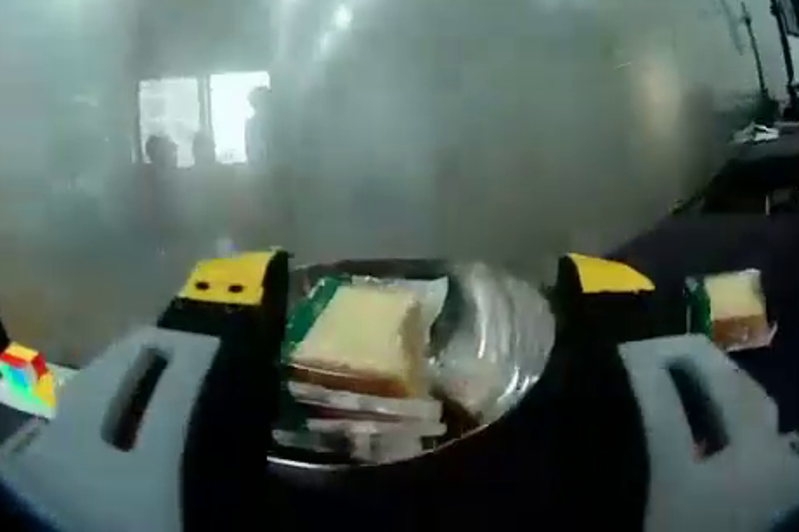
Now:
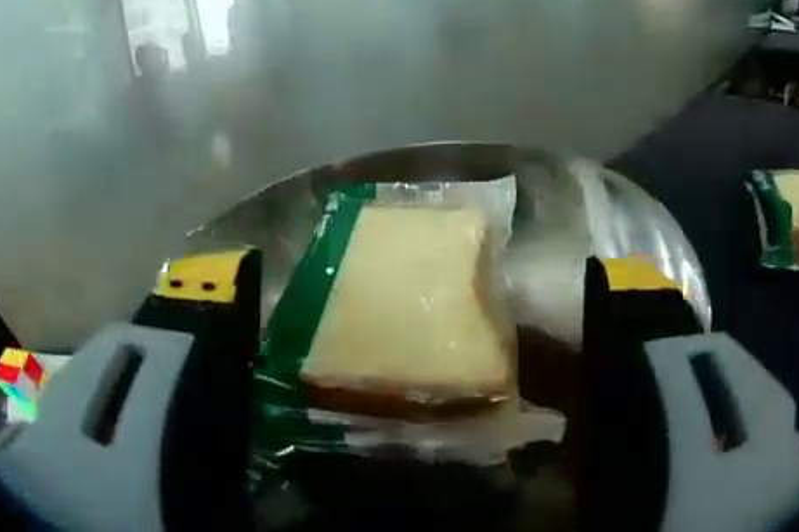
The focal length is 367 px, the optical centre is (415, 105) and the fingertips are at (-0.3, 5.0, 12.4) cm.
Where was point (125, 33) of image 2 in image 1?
[138, 120]
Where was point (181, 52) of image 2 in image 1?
[190, 151]
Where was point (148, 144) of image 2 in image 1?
[151, 226]
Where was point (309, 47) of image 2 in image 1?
[316, 161]
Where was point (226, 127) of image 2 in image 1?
[229, 228]
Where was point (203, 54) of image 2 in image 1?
[212, 156]
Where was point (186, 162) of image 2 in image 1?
[185, 248]
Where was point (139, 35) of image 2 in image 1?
[152, 125]
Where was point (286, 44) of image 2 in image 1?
[295, 154]
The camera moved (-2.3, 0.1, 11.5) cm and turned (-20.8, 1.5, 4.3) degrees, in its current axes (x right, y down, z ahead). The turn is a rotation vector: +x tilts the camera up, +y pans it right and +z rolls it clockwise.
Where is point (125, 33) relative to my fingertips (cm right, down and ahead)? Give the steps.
Match in image 1: (138, 120)
Lens distortion: too large to triangulate
Depth ≈ 20.3 cm
Right of the camera ≈ -21.3 cm
Down from the camera ≈ -5.3 cm
From the fingertips = (right, down, depth) − fingertips = (-21.3, -5.3, 20.3) − (-0.3, 5.0, 12.4) = (-21.0, -10.3, 7.9) cm
Between the fingers? no
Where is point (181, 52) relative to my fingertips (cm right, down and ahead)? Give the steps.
Match in image 1: (190, 151)
Lens distortion: too large to triangulate
Depth ≈ 22.6 cm
Right of the camera ≈ -17.1 cm
Down from the camera ≈ -3.8 cm
From the fingertips = (right, down, depth) − fingertips = (-17.1, -3.8, 22.6) − (-0.3, 5.0, 12.4) = (-16.8, -8.8, 10.2) cm
Between the fingers? no
